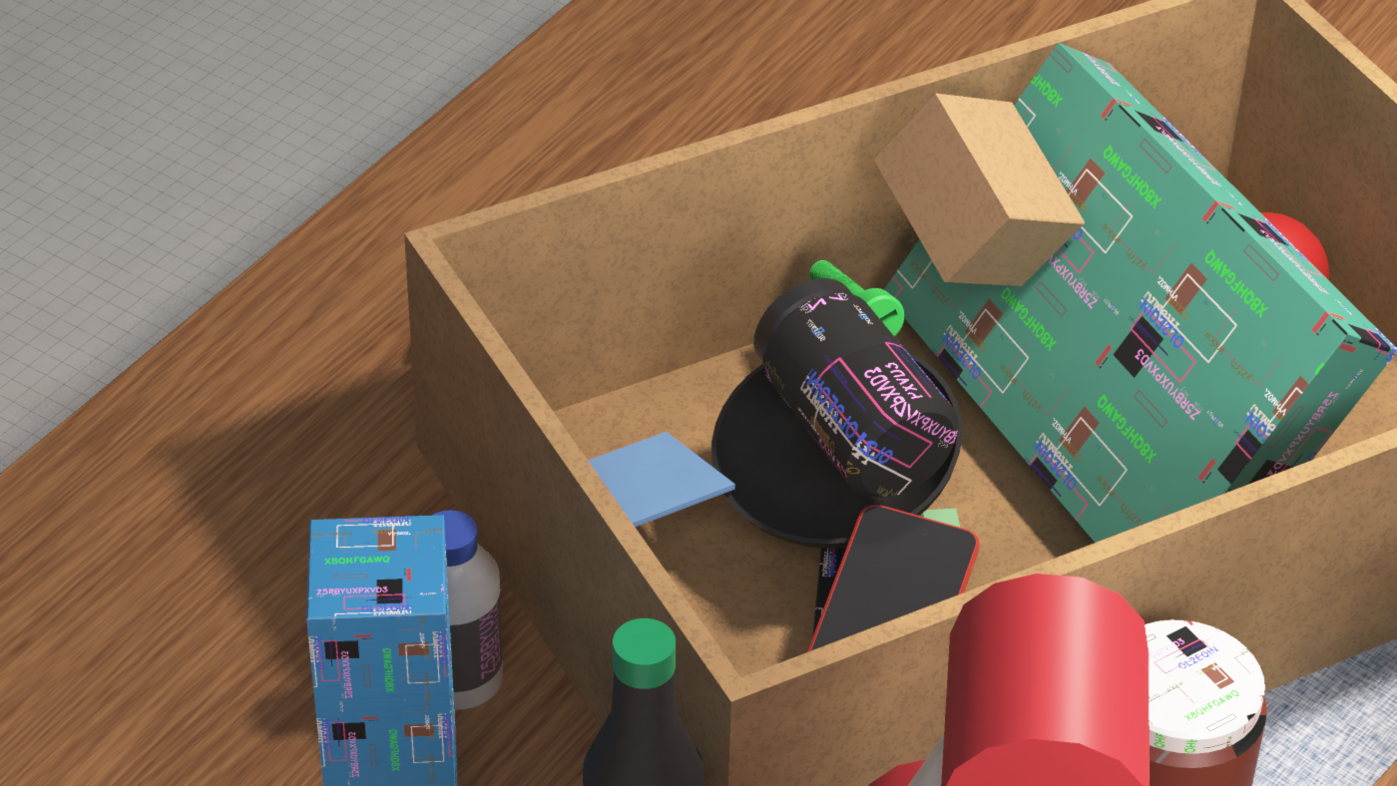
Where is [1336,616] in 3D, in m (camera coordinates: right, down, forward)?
(0.359, 0.126, 1.778)

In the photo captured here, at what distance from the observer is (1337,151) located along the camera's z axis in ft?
6.54

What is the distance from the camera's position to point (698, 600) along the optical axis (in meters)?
1.83

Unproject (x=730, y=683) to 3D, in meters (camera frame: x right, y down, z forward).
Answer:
(0.016, 0.144, 1.565)

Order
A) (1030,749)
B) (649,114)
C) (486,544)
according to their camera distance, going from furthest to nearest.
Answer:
(649,114), (486,544), (1030,749)

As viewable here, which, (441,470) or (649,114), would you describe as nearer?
(441,470)

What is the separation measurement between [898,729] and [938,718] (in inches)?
0.97

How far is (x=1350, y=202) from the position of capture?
2.00 m

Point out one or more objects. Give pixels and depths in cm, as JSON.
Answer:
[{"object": "box", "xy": [1147, 320], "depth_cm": 183.6}]

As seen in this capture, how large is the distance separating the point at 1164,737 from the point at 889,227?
495 mm

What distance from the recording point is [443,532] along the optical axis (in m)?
1.58

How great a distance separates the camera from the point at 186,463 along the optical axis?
1915 mm

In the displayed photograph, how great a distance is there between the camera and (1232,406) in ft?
5.84

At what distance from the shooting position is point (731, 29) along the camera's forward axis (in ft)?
7.37

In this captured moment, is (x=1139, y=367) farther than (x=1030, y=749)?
Yes

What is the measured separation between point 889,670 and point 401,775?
256mm

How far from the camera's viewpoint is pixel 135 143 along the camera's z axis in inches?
122.75

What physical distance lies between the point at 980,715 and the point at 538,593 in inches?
20.31
